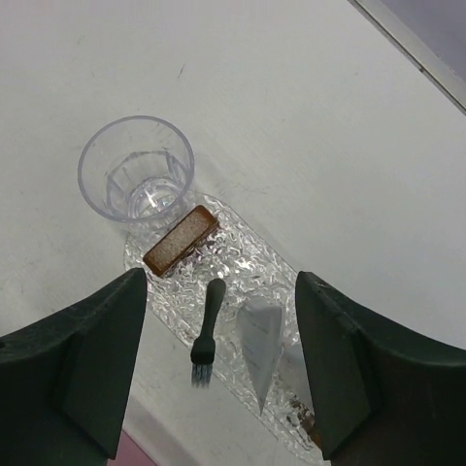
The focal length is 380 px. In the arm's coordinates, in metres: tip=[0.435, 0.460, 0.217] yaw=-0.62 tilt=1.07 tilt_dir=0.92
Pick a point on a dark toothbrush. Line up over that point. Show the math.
Dark toothbrush: pixel (208, 330)
Going straight down, the gripper lands at: (214, 293)
Gap right in the picture: about -0.004 m
Gap up in the picture: about -0.022 m
Picture right, in the arm's axes = (cos(yaw), sin(yaw)) = (cos(-0.62), sin(-0.62)) = (0.814, -0.581)
Picture up, in the arm's axes = (-sin(yaw), cos(yaw)) = (0.581, 0.814)
Move = gap right * picture right + gap up * picture up = -0.004 * (0.814, -0.581) + (-0.022) * (0.581, 0.814) = (-0.016, -0.016) m
New position = tip + move = (0.435, 0.460) + (-0.016, -0.016) = (0.419, 0.444) m
Length of the move = sqrt((-0.016)^2 + (-0.016)^2) = 0.023 m
Lined up to begin with (within 0.02 m)? 0.023 >= 0.02, so no
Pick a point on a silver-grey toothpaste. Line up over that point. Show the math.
Silver-grey toothpaste: pixel (260, 352)
Going straight down, the gripper lands at: (214, 293)
Gap right in the picture: about 0.022 m
Gap up in the picture: about -0.033 m
Picture right, in the arm's axes = (cos(yaw), sin(yaw)) = (cos(-0.62), sin(-0.62)) = (0.814, -0.581)
Picture up, in the arm's axes = (-sin(yaw), cos(yaw)) = (0.581, 0.814)
Move = gap right * picture right + gap up * picture up = 0.022 * (0.814, -0.581) + (-0.033) * (0.581, 0.814) = (-0.001, -0.040) m
New position = tip + move = (0.435, 0.460) + (-0.001, -0.040) = (0.434, 0.420) m
Length of the move = sqrt((-0.001)^2 + (-0.040)^2) = 0.040 m
Lined up to begin with (within 0.02 m)? 0.040 >= 0.02, so no
